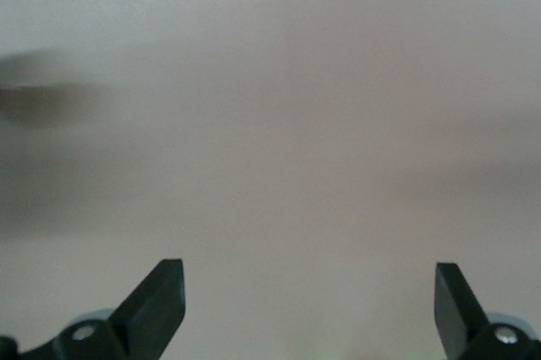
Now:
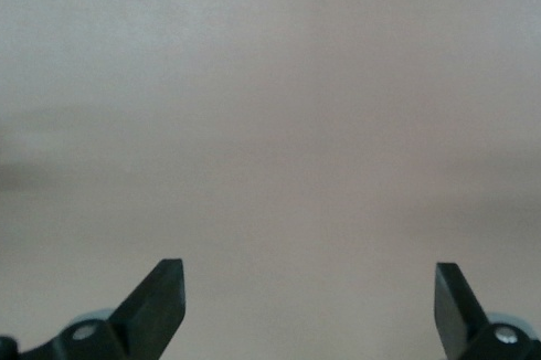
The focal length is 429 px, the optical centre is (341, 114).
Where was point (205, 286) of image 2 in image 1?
[188, 259]
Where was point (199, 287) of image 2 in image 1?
[182, 261]
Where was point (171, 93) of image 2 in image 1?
[138, 65]
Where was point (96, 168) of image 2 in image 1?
[67, 146]
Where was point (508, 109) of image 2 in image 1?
[488, 67]
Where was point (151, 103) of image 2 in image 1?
[118, 76]
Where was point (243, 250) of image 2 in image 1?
[224, 221]
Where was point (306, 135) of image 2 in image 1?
[281, 102]
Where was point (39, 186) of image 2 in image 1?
[9, 167]
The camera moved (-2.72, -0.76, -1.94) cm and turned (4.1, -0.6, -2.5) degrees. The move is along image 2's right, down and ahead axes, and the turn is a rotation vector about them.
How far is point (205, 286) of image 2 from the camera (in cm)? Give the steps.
In image 1: (188, 259)
Lens distortion: small
With the camera's turn undone = (188, 259) rotated by (-4.1, 0.6, 2.5) degrees = (182, 287)
Parallax in x = 182 - 205 = -23 px
Pixels from centre = 182 - 341 = -159 px
Depth = (focal length * move right - pixels from centre * move ahead) / parallax = (429 * (-2.72) - (-159) * (-1.94)) / (-23) = (-1166.88 - 308.46) / (-23) = -1475.34 / (-23) = 64.1 cm
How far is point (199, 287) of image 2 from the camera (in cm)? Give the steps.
In image 1: (182, 261)
Lens distortion: small
With the camera's turn undone = (182, 261) rotated by (-4.1, 0.6, 2.5) degrees = (176, 288)
Parallax in x = 176 - 199 = -23 px
Pixels from centre = 176 - 341 = -165 px
Depth = (focal length * move right - pixels from centre * move ahead) / parallax = (429 * (-2.72) - (-165) * (-1.94)) / (-23) = (-1166.88 - 320.1) / (-23) = -1486.98 / (-23) = 64.7 cm
